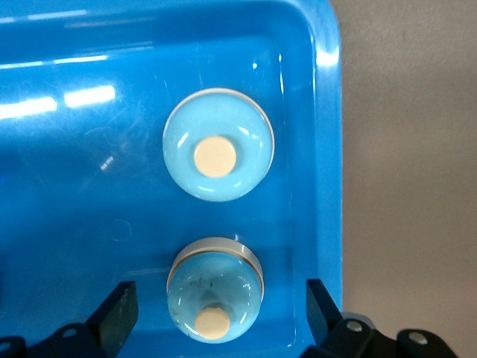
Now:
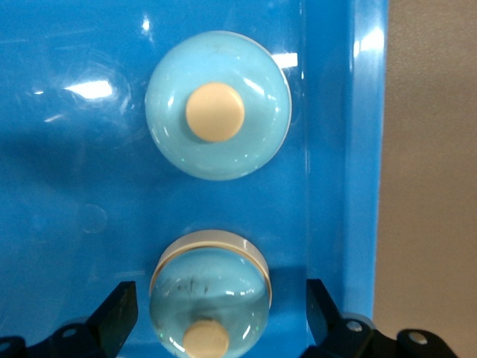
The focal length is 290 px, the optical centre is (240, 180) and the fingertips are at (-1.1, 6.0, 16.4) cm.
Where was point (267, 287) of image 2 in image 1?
[260, 282]
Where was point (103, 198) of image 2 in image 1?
[128, 213]
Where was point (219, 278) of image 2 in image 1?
[221, 276]
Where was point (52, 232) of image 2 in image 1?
[88, 241]
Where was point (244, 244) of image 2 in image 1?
[242, 249]
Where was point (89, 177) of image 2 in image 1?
[116, 198]
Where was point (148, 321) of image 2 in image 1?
[166, 310]
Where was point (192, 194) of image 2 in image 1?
[199, 209]
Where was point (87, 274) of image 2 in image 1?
[114, 272]
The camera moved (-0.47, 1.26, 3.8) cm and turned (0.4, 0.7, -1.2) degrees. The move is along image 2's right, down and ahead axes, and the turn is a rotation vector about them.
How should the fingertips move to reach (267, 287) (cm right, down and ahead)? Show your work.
Same point in image 1: (260, 282)
Lens distortion: small
With the camera's turn undone = (260, 282) rotated by (-0.4, -0.7, 1.2) degrees = (254, 285)
Shift in x = 254 - 267 = -13 px
Pixels from centre = 254 - 240 = 14 px
Depth = (focal length × move right - pixels from centre × move ahead) / shift = (290 × (-0.47) - 14 × 3.8) / (-13) = (-136.3 - 53.2) / (-13) = -189.5 / (-13) = 14.6 cm
Right of the camera = (x - centre x) × depth / focal length = (267 - 240) × 14.6 / 290 = 1.4 cm
Down from the camera = (y - centre y) × depth / focal length = (287 - 180) × 14.6 / 290 = 5.4 cm
From the fingertips = (right, down, depth) - fingertips = (1.4, 5.4, 14.6) - (-1.1, 6.0, 16.4) = (2.5, -0.6, -1.8) cm
Between the fingers? maybe
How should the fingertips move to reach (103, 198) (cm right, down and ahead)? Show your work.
Same point in image 1: (128, 213)
Lens distortion: small
With the camera's turn undone = (128, 213) rotated by (-0.4, -0.7, 1.2) degrees = (123, 213)
Shift in x = 123 - 103 = 20 px
Pixels from centre = 123 - 240 = -117 px
Depth = (focal length × move right - pixels from centre × move ahead) / shift = (290 × (-0.47) - (-117) × 3.8) / 20 = (-136.3 - (-444.6)) / 20 = 308.3 / 20 = 15.4 cm
Right of the camera = (x - centre x) × depth / focal length = (103 - 240) × 15.4 / 290 = -7.3 cm
Down from the camera = (y - centre y) × depth / focal length = (198 - 180) × 15.4 / 290 = 1.0 cm
From the fingertips = (right, down, depth) - fingertips = (-7.3, 1.0, 15.4) - (-1.1, 6.0, 16.4) = (-6.2, -5.0, -1.0) cm
Between the fingers? no
